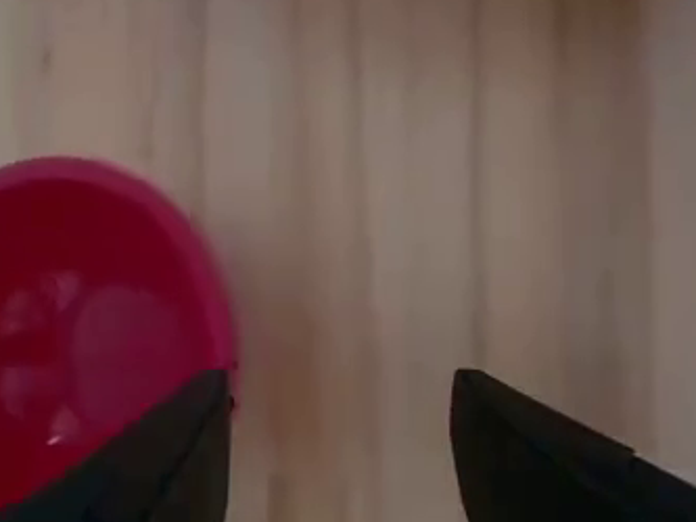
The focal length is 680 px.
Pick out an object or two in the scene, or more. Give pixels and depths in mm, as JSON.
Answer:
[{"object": "pink bowl", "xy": [49, 337], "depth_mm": 221}]

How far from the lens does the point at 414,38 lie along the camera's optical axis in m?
0.226

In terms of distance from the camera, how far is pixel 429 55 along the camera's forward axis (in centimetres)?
22.4

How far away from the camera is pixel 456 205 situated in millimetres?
217

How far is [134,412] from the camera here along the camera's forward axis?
222mm

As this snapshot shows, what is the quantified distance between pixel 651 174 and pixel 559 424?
145mm

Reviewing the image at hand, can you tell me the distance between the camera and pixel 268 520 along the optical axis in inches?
8.55

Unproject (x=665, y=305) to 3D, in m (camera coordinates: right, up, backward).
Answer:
(0.091, -0.013, -0.202)

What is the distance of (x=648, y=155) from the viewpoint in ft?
0.683

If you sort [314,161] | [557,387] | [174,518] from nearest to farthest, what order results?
1. [174,518]
2. [557,387]
3. [314,161]

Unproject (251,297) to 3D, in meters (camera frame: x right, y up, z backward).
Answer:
(-0.033, -0.012, -0.227)

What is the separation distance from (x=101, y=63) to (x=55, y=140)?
0.034m

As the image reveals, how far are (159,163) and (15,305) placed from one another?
0.228ft

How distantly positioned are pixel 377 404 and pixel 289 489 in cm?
4.1

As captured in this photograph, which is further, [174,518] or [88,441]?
[88,441]

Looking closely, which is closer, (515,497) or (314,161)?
(515,497)

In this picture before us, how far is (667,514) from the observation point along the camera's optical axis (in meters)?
0.064

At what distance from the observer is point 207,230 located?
0.233 m
